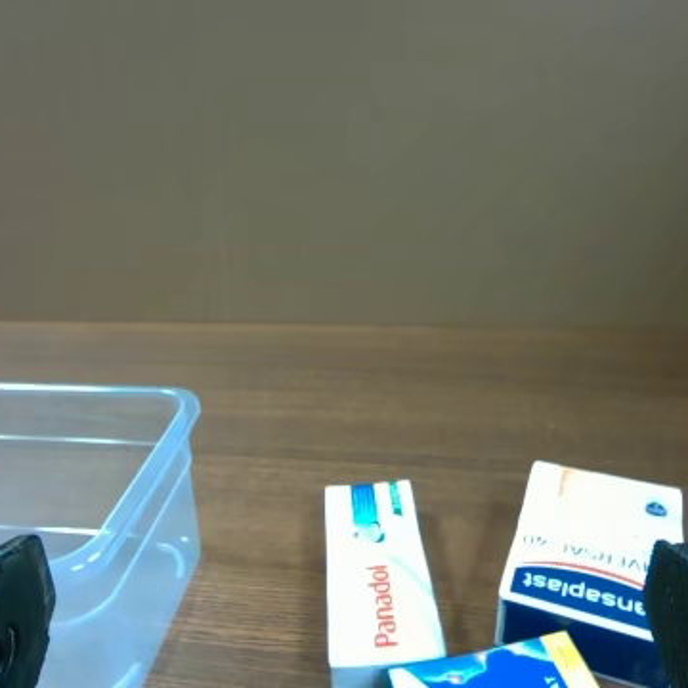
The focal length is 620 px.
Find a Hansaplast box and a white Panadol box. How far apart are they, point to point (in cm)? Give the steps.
Hansaplast box: at (589, 562), depth ≈ 30.0 cm
White Panadol box: at (381, 593), depth ≈ 30.1 cm
Offset in the image plane ≈ 10.2 cm
Depth offset = 30.1 − 30.0 = 0.1 cm
Straight-line distance = √(offset in the image plane² + depth offset²) = √(10.2² + 0.1²) = 10.2 cm
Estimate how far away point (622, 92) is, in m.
0.523
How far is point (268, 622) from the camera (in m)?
0.313
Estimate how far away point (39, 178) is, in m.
0.604
